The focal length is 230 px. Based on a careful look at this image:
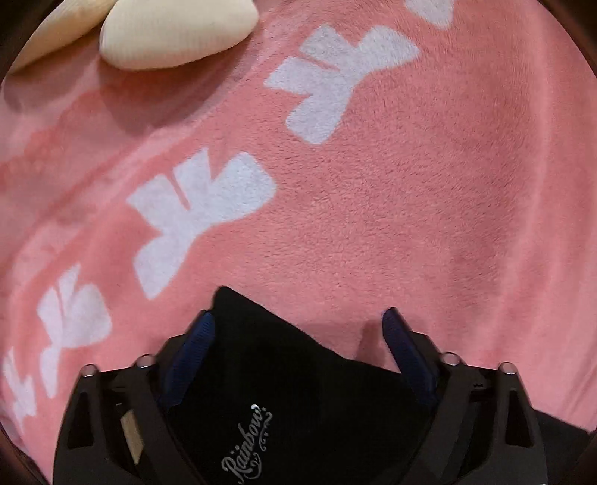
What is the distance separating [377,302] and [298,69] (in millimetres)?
212

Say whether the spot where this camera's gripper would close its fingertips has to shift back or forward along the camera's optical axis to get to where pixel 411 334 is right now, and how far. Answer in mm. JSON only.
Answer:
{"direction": "back", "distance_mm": 44}

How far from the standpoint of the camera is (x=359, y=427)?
100 millimetres

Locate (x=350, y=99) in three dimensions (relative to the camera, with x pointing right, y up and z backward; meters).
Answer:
(0.044, 0.125, -0.159)

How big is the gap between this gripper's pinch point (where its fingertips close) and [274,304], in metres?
0.017

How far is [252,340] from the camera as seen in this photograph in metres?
0.130

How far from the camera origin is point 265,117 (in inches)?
6.97

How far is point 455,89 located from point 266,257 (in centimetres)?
20.2

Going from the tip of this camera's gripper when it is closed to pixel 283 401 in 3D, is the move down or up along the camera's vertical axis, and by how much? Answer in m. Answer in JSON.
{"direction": "down", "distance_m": 0.050}

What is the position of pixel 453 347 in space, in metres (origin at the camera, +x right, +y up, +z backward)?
(0.104, -0.064, -0.121)

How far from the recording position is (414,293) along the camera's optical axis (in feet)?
0.444

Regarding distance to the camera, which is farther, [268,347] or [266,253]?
[266,253]

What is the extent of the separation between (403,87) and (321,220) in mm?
133

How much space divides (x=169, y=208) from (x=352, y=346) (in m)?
0.165

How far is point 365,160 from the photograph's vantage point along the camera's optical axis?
158 mm

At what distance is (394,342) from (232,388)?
9.3 centimetres

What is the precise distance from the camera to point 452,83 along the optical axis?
11.9 cm

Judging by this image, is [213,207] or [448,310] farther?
[213,207]

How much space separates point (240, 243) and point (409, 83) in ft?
0.607

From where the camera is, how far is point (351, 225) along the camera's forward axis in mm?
153

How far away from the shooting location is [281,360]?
124 millimetres

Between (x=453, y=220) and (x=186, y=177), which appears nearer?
(x=453, y=220)

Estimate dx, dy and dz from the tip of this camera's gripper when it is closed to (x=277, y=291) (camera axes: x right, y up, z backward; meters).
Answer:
(-0.013, 0.010, -0.012)

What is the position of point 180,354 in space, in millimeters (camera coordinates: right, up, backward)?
(-46, -40, -76)

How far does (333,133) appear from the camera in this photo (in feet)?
0.541
